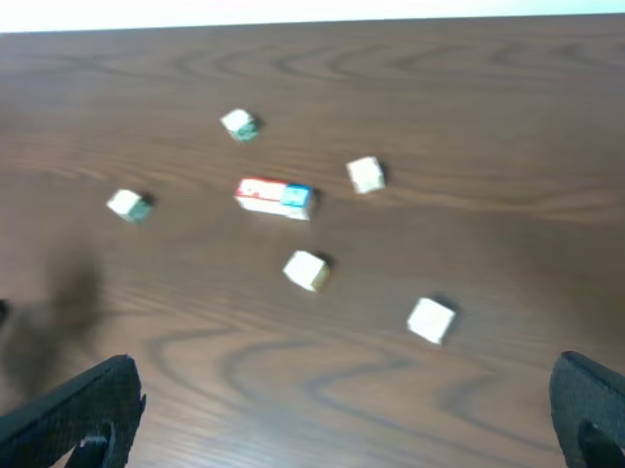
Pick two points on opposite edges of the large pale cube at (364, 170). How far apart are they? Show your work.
Physical size ≈ 4.0 cm
Edge pixels: (361, 159), (371, 190)
Size in the image = √((371 - 361)² + (190 - 159)²) = 33 px
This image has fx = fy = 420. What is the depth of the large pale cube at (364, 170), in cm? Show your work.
Distance from the camera = focal length · physical size / size in the image = 420 · 4.0 / 33 = 50.9 cm
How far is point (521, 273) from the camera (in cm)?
44.5
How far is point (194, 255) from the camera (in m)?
0.536
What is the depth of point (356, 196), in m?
0.531
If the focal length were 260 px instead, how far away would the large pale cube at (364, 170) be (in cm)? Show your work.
Distance from the camera = focal length · physical size / size in the image = 260 · 4.0 / 33 = 31.5 cm
